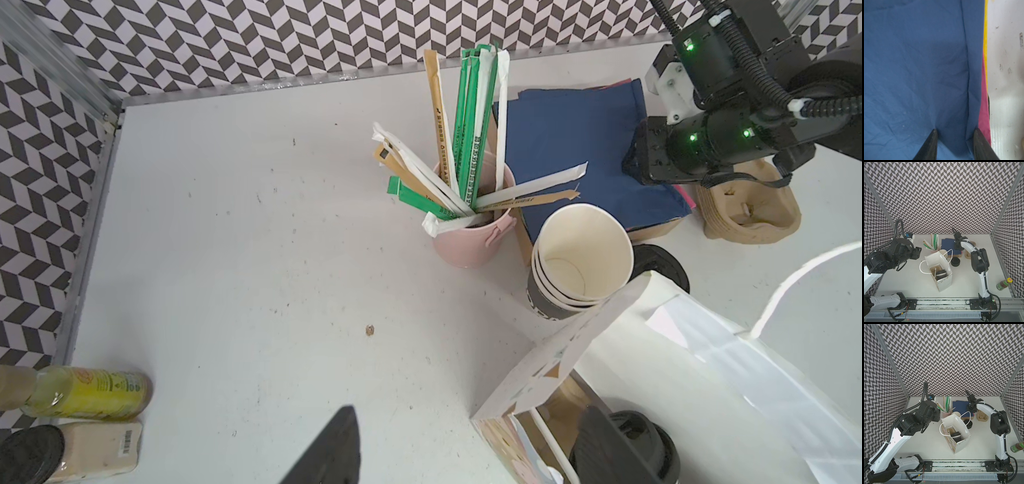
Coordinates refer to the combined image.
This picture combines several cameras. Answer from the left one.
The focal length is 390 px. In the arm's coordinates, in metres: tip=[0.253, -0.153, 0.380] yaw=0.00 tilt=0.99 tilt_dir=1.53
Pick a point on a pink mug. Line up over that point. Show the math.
Pink mug: at (465, 246)
Spot straight below the gripper: (428, 432)
Offset right in the picture ≈ 0.037 m
Offset up in the picture ≈ 0.170 m
Picture right, in the arm's axes = (cos(yaw), sin(yaw)) = (cos(0.00), sin(0.00)) = (1.000, 0.000)
Picture up, in the arm's axes = (-sin(yaw), cos(yaw)) = (0.000, 1.000)
Move = offset right × picture right + offset up × picture up = 0.037 × (1.000, 0.000) + 0.170 × (0.000, 1.000) = (0.037, 0.170) m
Target = tip + move = (0.253, -0.153) + (0.037, 0.170) = (0.290, 0.017) m
Distance to move = √(0.037² + 0.170²) = 0.174 m
Lined up before moving (within 0.02 m)? 0.174 ≥ 0.02, so no
